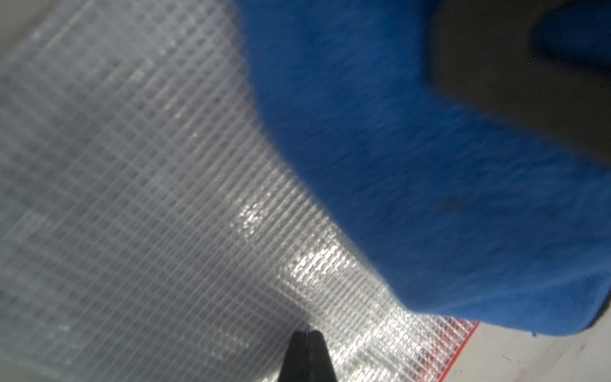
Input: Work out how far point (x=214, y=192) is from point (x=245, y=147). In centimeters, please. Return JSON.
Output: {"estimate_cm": 1.4}
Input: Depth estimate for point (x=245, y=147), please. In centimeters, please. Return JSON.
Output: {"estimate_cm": 7.3}
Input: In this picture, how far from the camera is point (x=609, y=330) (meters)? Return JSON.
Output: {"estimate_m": 0.178}
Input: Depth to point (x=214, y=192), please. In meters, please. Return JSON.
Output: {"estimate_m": 0.074}
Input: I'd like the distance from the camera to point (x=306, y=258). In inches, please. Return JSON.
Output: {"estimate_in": 3.5}
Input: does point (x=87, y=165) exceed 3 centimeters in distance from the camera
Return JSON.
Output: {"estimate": true}
